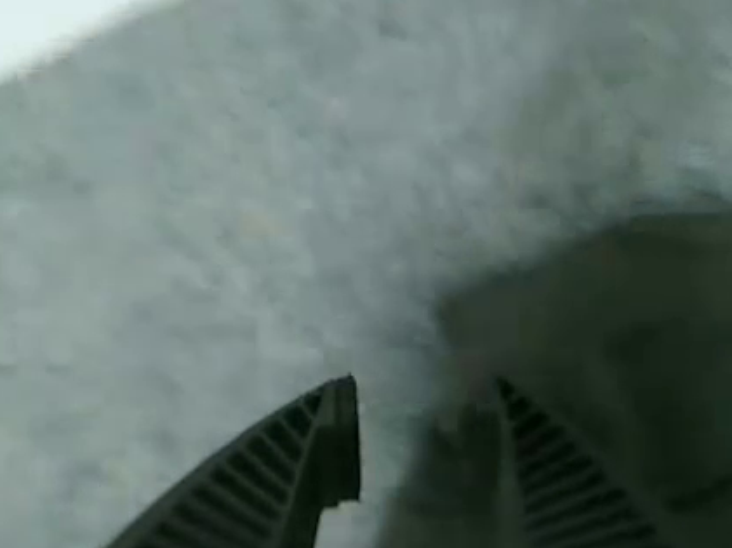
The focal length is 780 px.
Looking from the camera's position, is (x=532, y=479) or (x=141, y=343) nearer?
(x=532, y=479)

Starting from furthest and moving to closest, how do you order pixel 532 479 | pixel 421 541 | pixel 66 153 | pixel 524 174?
pixel 66 153, pixel 524 174, pixel 421 541, pixel 532 479

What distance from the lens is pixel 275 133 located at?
20.5 cm

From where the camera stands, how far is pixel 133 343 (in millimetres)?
193

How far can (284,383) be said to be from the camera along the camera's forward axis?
0.594 feet

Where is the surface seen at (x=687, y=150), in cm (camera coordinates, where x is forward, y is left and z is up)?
(17.7, -7.4, 2.8)

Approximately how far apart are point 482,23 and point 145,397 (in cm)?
12.5

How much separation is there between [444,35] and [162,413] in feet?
0.384

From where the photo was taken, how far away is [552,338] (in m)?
0.170

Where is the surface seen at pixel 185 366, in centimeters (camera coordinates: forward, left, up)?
(18.8, 4.3, -2.2)

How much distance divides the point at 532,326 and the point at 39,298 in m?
0.124

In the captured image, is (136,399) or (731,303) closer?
(731,303)

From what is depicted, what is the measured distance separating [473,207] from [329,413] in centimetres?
7.8

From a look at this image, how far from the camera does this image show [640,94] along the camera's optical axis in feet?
0.603

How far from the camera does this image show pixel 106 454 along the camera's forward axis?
0.185 metres

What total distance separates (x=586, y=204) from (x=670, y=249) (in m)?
0.021

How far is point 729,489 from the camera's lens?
151 mm

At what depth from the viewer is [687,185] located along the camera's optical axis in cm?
17.4

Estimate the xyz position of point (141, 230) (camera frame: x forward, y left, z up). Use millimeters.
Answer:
(204, 57, 11)

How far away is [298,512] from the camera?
10.5cm

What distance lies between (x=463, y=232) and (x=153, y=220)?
8.0 centimetres

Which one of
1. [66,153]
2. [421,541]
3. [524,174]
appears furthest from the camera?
[66,153]

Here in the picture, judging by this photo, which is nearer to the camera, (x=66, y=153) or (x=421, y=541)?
(x=421, y=541)
